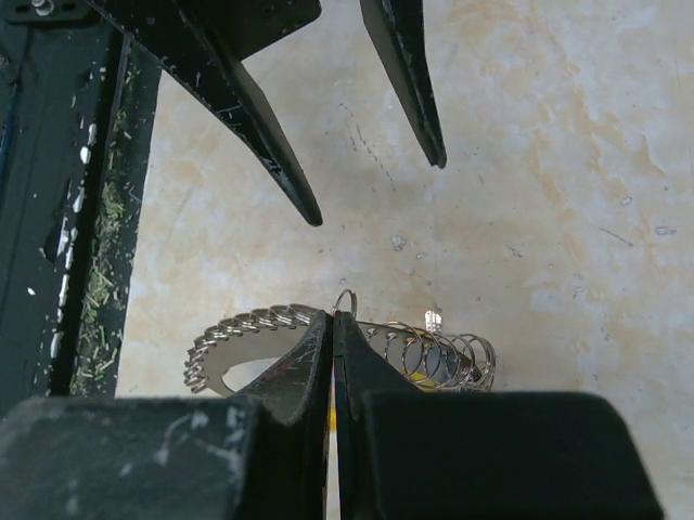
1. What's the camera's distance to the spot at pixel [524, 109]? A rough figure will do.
Approximately 10 inches.
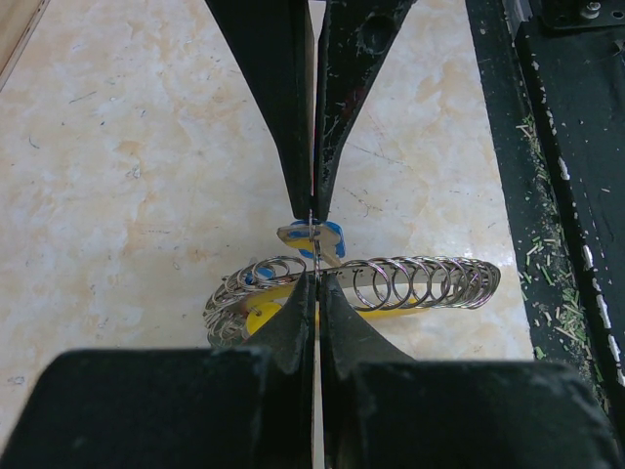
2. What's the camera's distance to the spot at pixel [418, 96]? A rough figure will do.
Approximately 12 inches.
